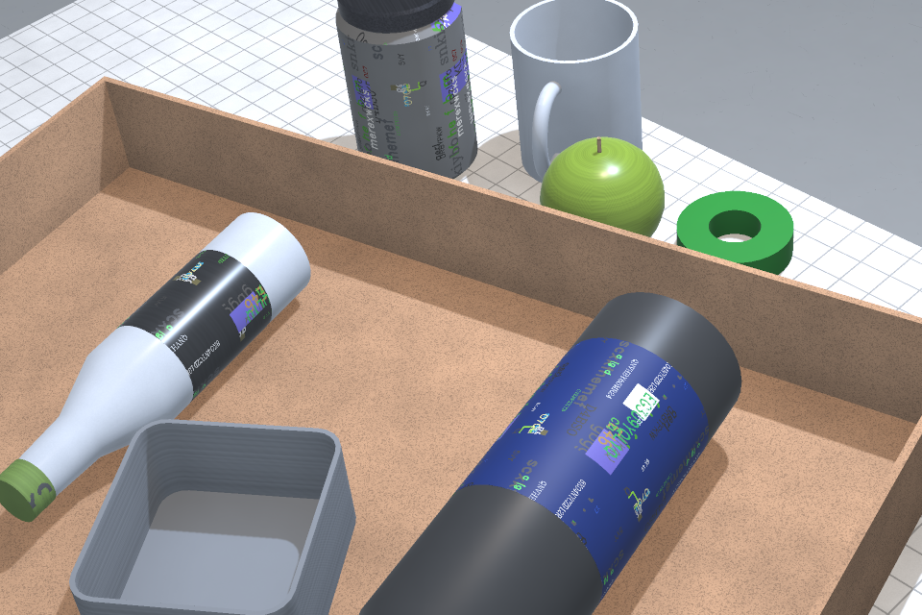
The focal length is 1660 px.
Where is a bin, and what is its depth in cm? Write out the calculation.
Pixel: (219, 524)
Opposite edges: (96, 516), (355, 516)
Size in the image = 355 - 96 = 259 px
True size ~ 13.5 cm
Depth = focal length * true size / size in the image = 1660 * 13.5 / 259 = 86.5 cm
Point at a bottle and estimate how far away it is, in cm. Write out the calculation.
Pixel: (162, 356)
Opposite edges: (7, 510), (287, 230)
Size in the image = sqrt((287 - 7)**2 + (510 - 230)**2) = 396 px
True size ~ 23.5 cm
Depth = focal length * true size / size in the image = 1660 * 23.5 / 396 = 98.5 cm
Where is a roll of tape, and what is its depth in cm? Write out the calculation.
Pixel: (739, 219)
Opposite edges: (684, 209), (792, 241)
Size in the image = sqrt((792 - 684)**2 + (241 - 209)**2) = 113 px
True size ~ 7.2 cm
Depth = focal length * true size / size in the image = 1660 * 7.2 / 113 = 105.8 cm
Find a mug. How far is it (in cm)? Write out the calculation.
Pixel: (574, 87)
Opposite edges: (516, 93), (639, 82)
Size in the image = sqrt((639 - 516)**2 + (93 - 82)**2) = 123 px
True size ~ 8.0 cm
Depth = focal length * true size / size in the image = 1660 * 8.0 / 123 = 108.0 cm
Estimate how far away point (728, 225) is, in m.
1.044
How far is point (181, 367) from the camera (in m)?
0.937
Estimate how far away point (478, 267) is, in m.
1.026
